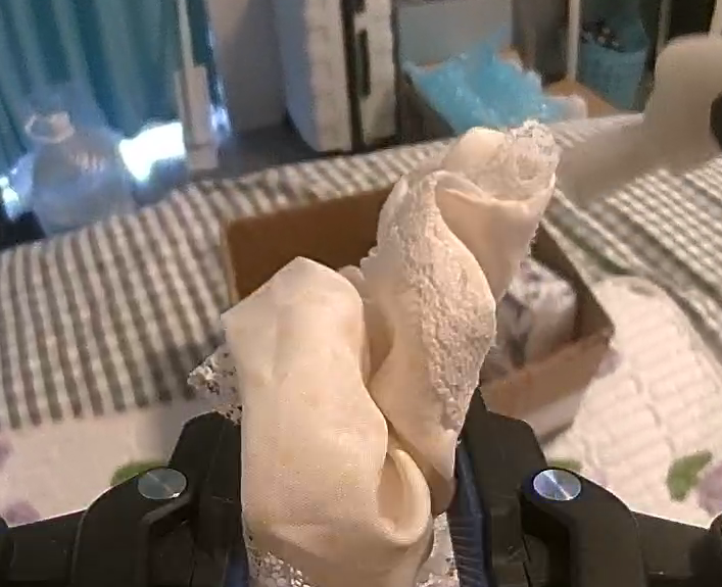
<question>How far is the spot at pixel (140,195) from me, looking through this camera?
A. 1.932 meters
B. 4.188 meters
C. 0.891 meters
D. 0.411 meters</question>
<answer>A</answer>
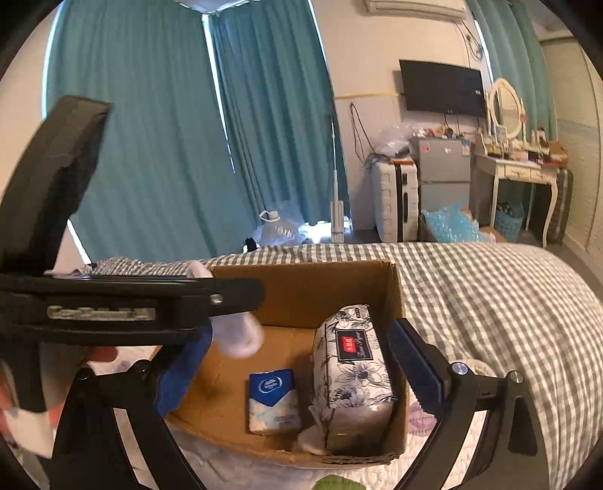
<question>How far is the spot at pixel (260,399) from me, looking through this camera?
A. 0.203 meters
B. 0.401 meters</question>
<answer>A</answer>
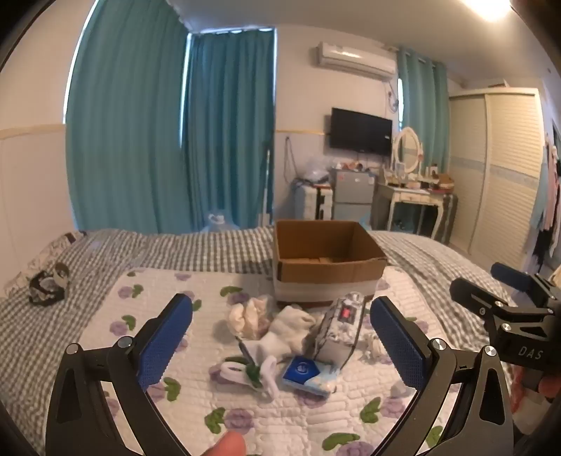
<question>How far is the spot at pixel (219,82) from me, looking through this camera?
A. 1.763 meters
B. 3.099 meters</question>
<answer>A</answer>
